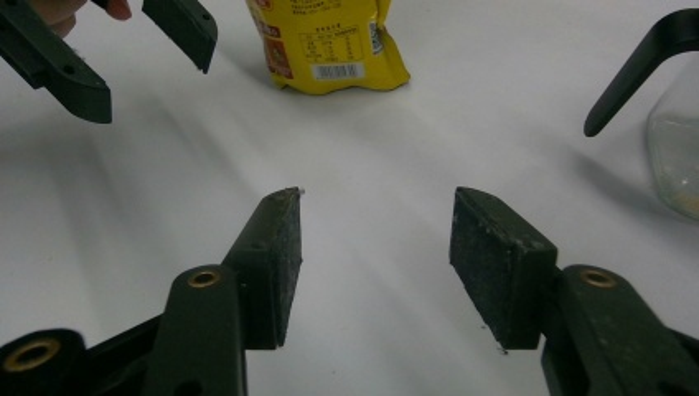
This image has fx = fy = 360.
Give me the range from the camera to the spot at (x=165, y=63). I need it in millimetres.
Roughly 301 millimetres.
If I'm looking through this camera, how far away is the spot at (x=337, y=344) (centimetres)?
Roughly 15.9 centimetres.
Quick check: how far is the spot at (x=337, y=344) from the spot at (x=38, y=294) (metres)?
Roughly 0.173 metres.
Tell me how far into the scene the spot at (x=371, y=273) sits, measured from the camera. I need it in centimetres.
Roughly 17.4 centimetres.
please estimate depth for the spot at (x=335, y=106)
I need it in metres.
Roughly 0.242 metres.
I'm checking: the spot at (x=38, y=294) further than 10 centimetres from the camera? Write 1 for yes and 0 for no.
1
